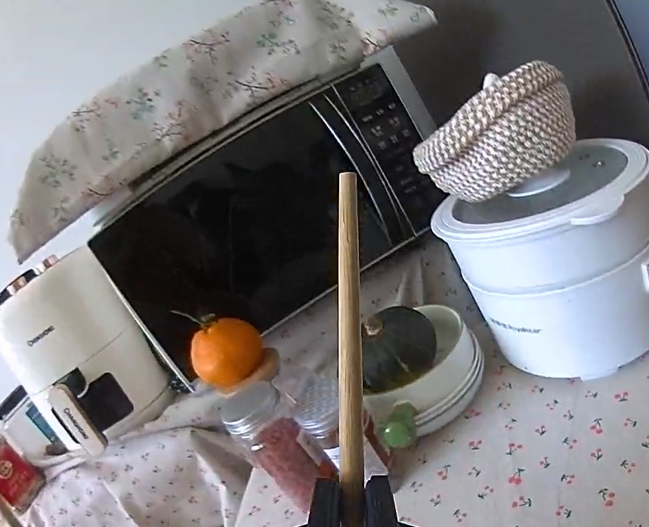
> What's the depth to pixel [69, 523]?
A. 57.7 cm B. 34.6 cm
A. 57.7 cm
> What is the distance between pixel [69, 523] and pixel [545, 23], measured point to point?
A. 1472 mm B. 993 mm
B. 993 mm
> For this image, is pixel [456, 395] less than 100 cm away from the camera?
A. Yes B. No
A. Yes
